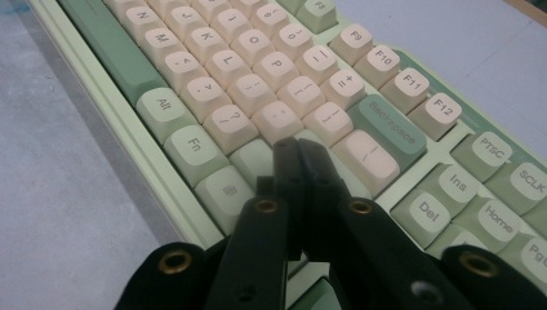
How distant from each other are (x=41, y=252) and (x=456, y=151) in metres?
0.179

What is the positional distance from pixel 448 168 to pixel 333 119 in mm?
52

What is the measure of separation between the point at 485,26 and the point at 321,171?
0.921ft

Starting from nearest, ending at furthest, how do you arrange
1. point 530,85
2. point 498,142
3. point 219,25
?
point 498,142 → point 219,25 → point 530,85

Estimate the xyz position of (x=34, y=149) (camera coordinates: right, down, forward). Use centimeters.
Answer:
(-10.8, -0.3, 12.6)

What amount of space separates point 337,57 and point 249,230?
11.7 cm

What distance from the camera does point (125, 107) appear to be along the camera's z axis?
120 millimetres

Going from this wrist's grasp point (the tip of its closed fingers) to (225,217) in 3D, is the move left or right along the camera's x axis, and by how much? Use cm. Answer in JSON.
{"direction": "left", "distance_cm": 2.6}

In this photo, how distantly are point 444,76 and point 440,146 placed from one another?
4.20 inches

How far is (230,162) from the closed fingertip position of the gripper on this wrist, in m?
0.026

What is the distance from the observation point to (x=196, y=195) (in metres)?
0.108

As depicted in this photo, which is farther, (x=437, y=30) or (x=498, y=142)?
(x=437, y=30)

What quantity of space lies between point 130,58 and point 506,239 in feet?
0.562

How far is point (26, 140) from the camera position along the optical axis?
0.417 feet

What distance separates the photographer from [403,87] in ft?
0.443

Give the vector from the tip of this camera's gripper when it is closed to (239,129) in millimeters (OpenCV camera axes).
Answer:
(-23, -17, 2)

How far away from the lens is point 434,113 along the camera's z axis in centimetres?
12.9

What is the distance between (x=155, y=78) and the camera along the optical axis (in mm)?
123

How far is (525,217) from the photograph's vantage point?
0.119 m

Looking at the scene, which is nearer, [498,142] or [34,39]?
[498,142]

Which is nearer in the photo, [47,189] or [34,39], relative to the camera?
[47,189]

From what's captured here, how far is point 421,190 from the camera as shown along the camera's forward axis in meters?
0.115

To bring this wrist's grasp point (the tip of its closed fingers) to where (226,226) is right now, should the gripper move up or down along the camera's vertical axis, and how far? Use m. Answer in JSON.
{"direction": "down", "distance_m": 0.019}

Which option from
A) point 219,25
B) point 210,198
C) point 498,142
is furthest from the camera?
point 219,25

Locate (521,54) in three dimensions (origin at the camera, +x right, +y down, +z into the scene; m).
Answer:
(0.217, -0.087, 0.243)

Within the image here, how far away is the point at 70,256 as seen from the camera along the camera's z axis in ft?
0.353

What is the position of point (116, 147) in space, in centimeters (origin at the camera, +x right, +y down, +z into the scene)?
(-7.4, -0.3, 13.3)
